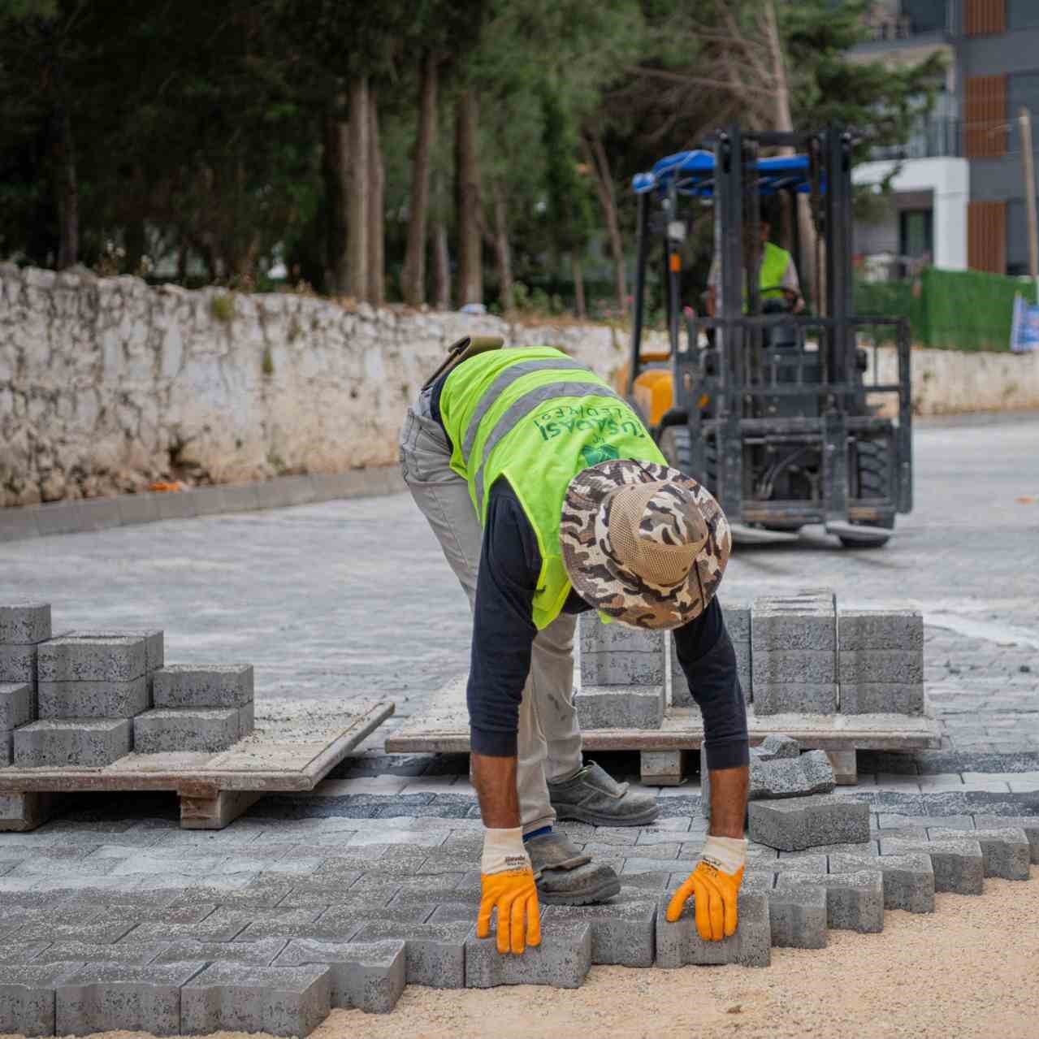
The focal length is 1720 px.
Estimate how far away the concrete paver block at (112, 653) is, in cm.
569.1
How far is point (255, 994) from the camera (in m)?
3.758
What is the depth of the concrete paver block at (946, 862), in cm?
468.0
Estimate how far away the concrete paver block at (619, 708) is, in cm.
572.7
